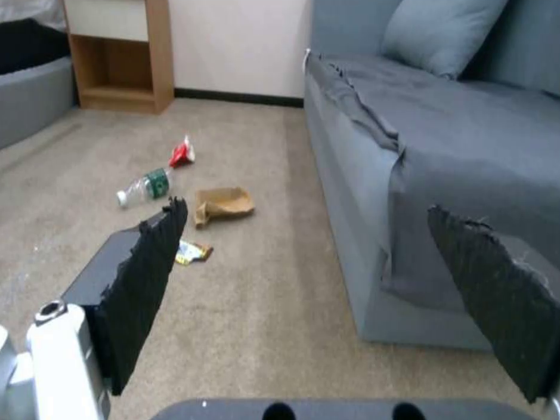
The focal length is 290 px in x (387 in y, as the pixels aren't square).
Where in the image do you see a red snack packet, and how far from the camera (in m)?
(182, 153), 1.097 m

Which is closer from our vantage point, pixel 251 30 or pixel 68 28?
pixel 68 28

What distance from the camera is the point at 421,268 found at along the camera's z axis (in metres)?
0.449

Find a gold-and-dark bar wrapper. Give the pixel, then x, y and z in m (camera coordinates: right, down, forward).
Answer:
(192, 253), at (-0.222, 0.083, 0.743)

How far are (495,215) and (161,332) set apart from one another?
1.948 ft

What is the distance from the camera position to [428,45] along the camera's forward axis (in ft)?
3.598

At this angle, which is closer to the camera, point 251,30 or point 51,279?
point 51,279

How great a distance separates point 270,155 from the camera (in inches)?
50.51

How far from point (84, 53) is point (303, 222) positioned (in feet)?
4.568

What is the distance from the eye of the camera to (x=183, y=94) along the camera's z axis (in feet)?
6.058

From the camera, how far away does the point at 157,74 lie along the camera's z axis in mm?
1545

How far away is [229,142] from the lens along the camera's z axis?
134.9cm

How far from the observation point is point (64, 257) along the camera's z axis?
2.307 ft

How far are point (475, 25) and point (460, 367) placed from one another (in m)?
0.878

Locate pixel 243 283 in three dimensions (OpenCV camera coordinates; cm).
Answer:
(-8.6, 13.2, 69.1)

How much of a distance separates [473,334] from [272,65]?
156.7 centimetres

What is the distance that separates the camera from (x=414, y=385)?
532 mm

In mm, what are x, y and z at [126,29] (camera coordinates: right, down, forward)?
(-745, -659, 1410)

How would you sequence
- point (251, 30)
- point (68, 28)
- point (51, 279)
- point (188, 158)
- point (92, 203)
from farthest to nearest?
point (251, 30)
point (68, 28)
point (188, 158)
point (92, 203)
point (51, 279)

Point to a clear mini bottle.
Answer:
[144,187]
